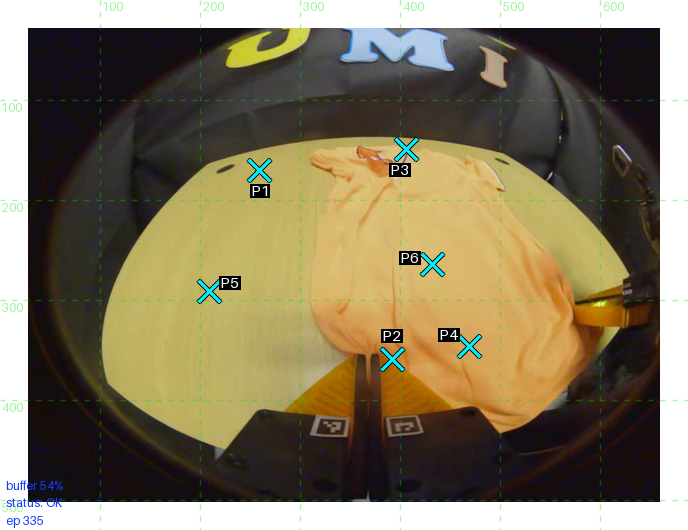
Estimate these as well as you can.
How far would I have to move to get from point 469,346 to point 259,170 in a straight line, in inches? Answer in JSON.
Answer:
{"result_in": 21.0}
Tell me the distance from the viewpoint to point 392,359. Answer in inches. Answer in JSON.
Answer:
{"result_in": 5.7}
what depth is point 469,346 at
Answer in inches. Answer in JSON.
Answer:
{"result_in": 5.6}
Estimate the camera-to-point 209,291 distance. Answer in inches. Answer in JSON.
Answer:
{"result_in": 8.0}
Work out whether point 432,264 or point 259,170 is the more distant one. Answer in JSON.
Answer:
{"result": "point 259,170"}
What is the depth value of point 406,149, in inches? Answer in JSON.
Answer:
{"result_in": 18.7}
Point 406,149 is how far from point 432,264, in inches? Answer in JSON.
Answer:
{"result_in": 18.0}
